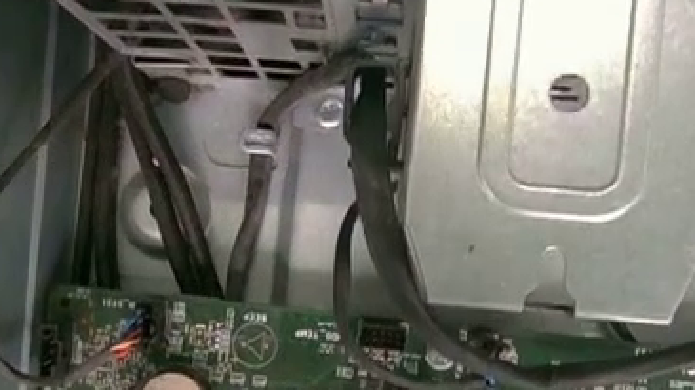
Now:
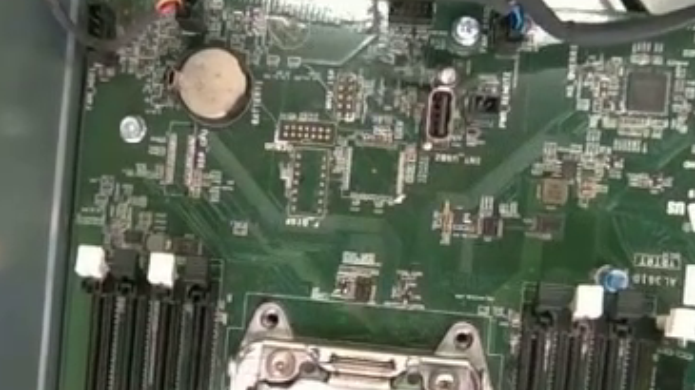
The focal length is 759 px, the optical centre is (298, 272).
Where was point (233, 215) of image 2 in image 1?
out of view
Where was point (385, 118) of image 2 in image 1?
out of view
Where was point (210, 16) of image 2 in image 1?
[171, 329]
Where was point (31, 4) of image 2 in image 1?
out of view
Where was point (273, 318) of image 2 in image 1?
out of view
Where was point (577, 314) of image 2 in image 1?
out of view
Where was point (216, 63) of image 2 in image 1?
out of view
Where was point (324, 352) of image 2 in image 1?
out of view
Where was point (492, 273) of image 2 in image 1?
out of view
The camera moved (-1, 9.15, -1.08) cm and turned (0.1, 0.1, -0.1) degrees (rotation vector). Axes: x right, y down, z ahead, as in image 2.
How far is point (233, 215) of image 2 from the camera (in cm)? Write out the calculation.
Same point in image 1: out of view, so can't triangulate
Estimated depth ≈ 22.2 cm
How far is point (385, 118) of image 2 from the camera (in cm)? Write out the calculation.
Same point in image 1: out of view, so can't triangulate
Estimated depth ≈ 21.8 cm
